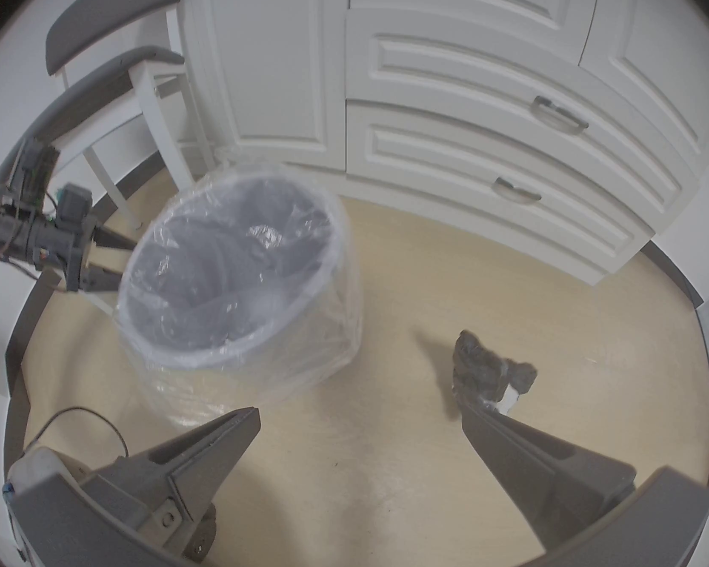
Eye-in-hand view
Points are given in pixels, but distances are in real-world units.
point-to-point distance the spot at pixel 442,150–the spot at pixel 263,123 ... 447 millimeters.
estimated depth of the spot at pixel 232,184 ... 238 millimeters.
direct distance the spot at pixel 421,374–the spot at pixel 493,334 ... 173 millimeters.
measured depth of the spot at pixel 263,123 ... 482 millimeters.
the spot at pixel 442,150-the spot at pixel 421,374 closer to camera ... The spot at pixel 421,374.
depth order the spot at pixel 473,114 vs the spot at pixel 259,105 - farther ... The spot at pixel 259,105.
camera range to the spot at pixel 493,334 ... 382 millimeters.
